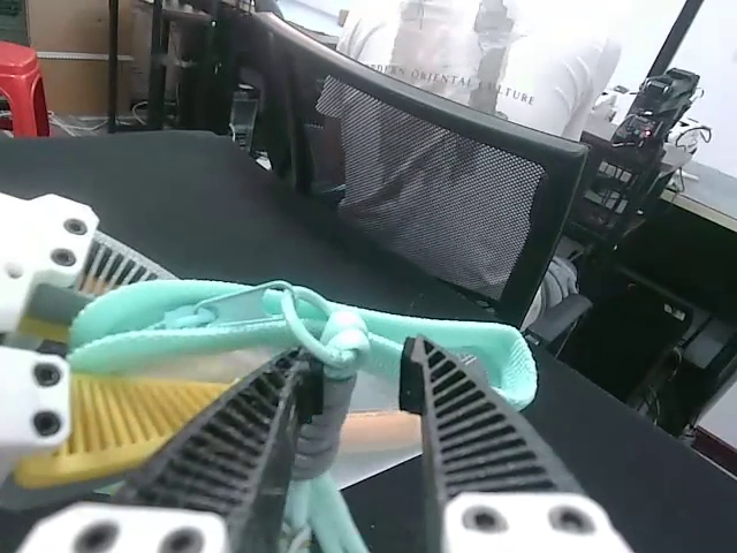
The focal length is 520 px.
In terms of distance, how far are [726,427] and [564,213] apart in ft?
4.31

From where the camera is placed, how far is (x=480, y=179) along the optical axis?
0.63 meters

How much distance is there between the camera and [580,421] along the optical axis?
0.43m

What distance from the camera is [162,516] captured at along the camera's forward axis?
7.2cm

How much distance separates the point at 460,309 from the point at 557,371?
0.11 metres

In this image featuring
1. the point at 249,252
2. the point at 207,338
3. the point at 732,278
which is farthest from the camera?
the point at 732,278

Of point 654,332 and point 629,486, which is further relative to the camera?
point 654,332

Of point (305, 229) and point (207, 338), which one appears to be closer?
point (207, 338)

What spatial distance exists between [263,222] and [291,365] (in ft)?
1.53

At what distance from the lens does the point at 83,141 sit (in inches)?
24.23

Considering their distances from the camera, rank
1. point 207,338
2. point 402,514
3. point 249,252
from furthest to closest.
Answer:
point 249,252 → point 402,514 → point 207,338

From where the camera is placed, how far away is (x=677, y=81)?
967 millimetres

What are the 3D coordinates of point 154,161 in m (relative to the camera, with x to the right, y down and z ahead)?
(-0.244, -0.127, 0.619)

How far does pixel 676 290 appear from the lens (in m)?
1.37

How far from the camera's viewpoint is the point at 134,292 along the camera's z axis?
5.08 inches

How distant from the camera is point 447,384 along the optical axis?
0.11 metres

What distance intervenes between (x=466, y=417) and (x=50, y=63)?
7.973 ft

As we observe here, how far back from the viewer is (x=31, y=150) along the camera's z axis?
569mm

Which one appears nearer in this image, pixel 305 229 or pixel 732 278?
pixel 305 229

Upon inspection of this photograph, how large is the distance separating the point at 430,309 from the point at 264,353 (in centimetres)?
39.0

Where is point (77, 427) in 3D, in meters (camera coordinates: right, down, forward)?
(-0.063, 0.035, 0.116)

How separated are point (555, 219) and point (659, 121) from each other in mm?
602

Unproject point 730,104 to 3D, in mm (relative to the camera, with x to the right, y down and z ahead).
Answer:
(960, -430, 1355)
